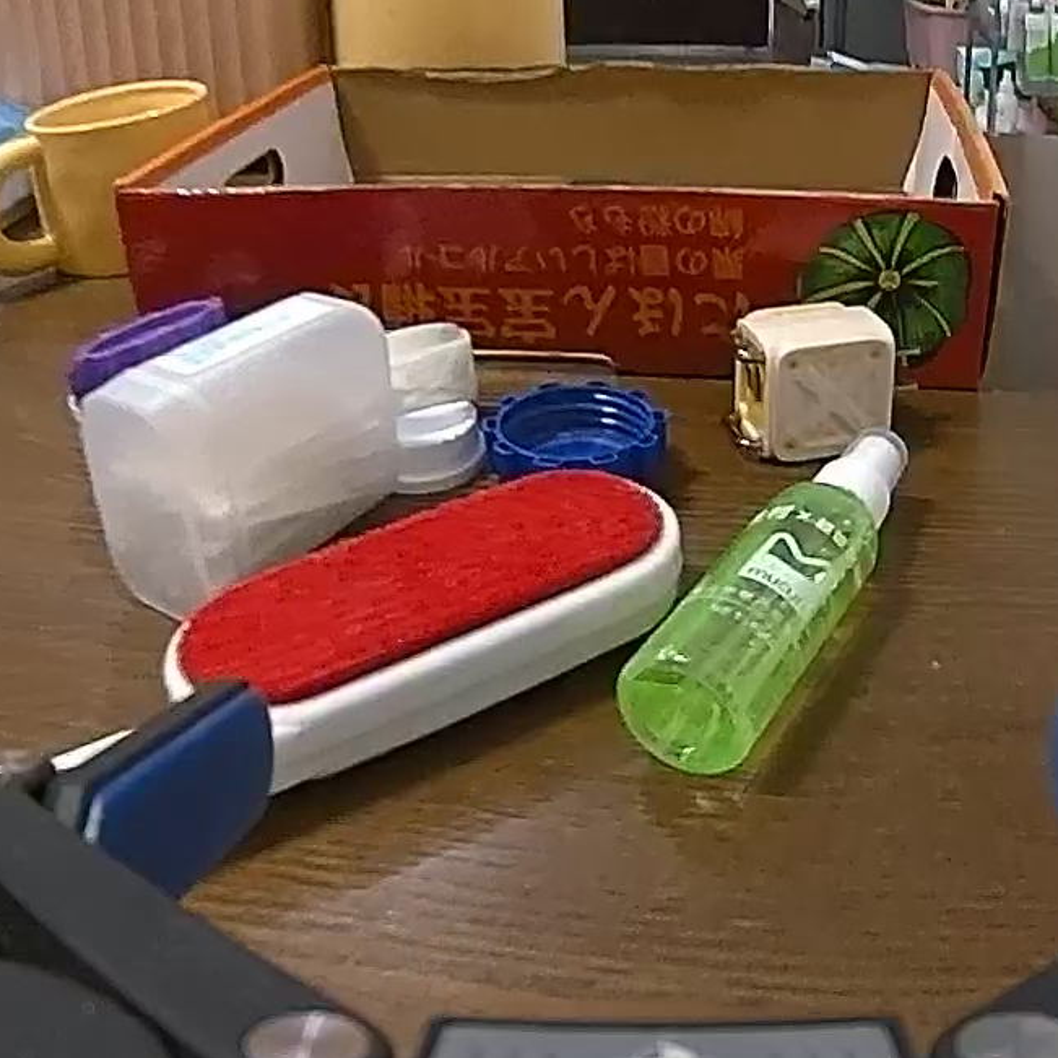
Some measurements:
[request] Is the beige cube charger neither left of the centre nor in the exact middle of the photo?
A. yes B. no
[reply] A
[request] Would the beige cube charger mostly fit inside a crop of the image's right half?
A. no B. yes
[reply] B
